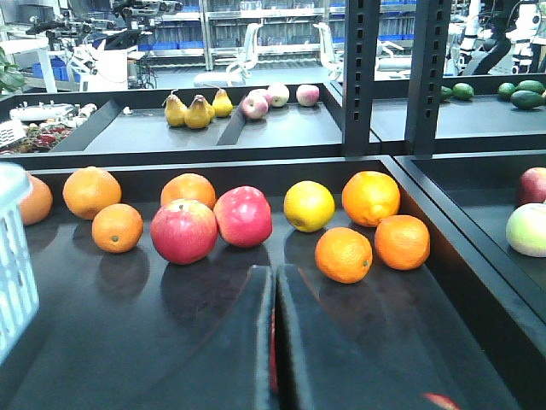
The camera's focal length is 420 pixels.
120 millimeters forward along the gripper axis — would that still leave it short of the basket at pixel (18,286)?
yep

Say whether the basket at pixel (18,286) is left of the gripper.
yep

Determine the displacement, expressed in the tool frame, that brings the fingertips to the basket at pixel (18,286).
left by 227 millimeters; down by 145 millimeters; forward by 231 millimeters

